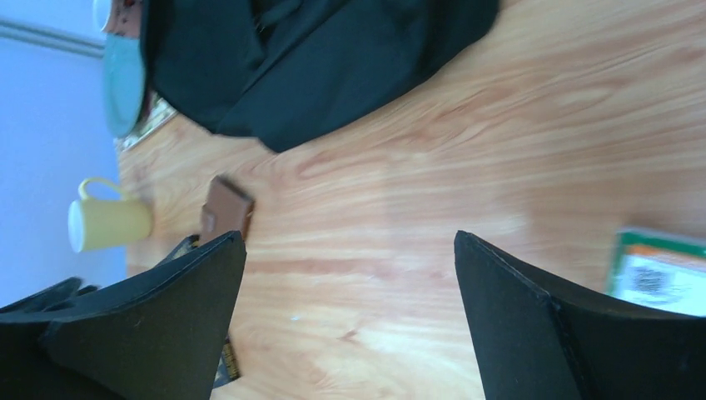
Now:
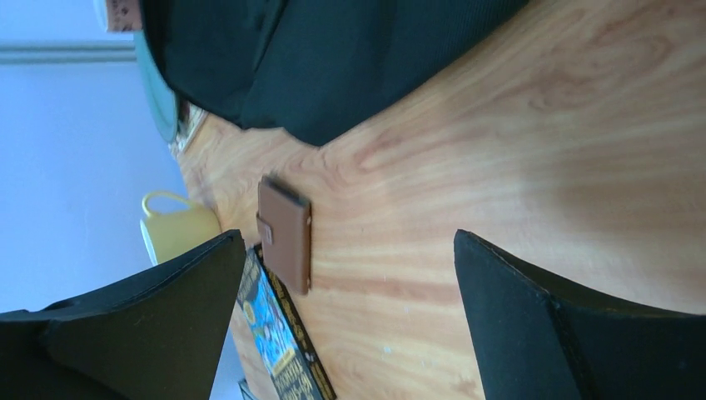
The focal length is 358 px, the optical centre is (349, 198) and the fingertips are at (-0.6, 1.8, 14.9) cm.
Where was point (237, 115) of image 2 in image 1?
[215, 121]
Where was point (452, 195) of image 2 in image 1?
[357, 197]
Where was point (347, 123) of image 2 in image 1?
[300, 139]
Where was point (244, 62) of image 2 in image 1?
[228, 85]
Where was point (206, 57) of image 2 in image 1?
[196, 75]
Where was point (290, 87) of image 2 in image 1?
[270, 108]
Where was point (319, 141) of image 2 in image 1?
[280, 148]
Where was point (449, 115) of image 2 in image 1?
[365, 146]
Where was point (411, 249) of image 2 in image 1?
[327, 235]
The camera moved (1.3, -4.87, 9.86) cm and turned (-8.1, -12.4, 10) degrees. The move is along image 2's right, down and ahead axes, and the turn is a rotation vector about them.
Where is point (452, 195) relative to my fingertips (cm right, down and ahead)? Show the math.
In image 1: (357, 197)
Lens distortion: small
Corrected for the turn = (357, 197) rotated by (8.1, 12.4, -10) degrees = (432, 137)
Parallax in y = 137 − 195 = -58 px
Pixels from centre = 137 − 198 = -61 px
Depth = (focal length × move down − pixels from centre × move ahead) ÷ parallax = (358 × (-4.87) − (-61) × 9.86) ÷ (-58) = (-1743.46 − (-601.46)) ÷ (-58) = -1142 ÷ (-58) = 19.7 cm
Right of the camera = (x − centre x) × depth ÷ focal length = (452 − 349) × 19.7 ÷ 358 = 5.7 cm
Down from the camera = (y − centre y) × depth ÷ focal length = (195 − 198) × 19.7 ÷ 358 = -0.2 cm
From the fingertips = (right, down, depth) − fingertips = (5.7, -0.2, 19.7) − (-0.6, 1.8, 14.9) = (6.3, -2.0, 4.8) cm
Between the fingers? no
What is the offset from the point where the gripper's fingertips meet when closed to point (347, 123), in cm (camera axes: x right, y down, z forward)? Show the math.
In image 1: (300, 139)
Lens distortion: small
Corrected for the turn = (300, 139) rotated by (8.1, 12.4, -10) degrees = (363, 89)
Parallax in y = 89 − 123 = -34 px
Pixels from centre = 89 − 198 = -109 px
Depth = (focal length × move down − pixels from centre × move ahead) ÷ parallax = (358 × (-4.87) − (-109) × 9.86) ÷ (-34) = (-1743.46 − (-1074.74)) ÷ (-34) = -668.72 ÷ (-34) = 19.7 cm
Right of the camera = (x − centre x) × depth ÷ focal length = (347 − 349) × 19.7 ÷ 358 = -0.1 cm
Down from the camera = (y − centre y) × depth ÷ focal length = (123 − 198) × 19.7 ÷ 358 = -4.1 cm
From the fingertips = (right, down, depth) − fingertips = (-0.1, -4.1, 19.7) − (-0.6, 1.8, 14.9) = (0.5, -5.9, 4.8) cm
Between the fingers? no
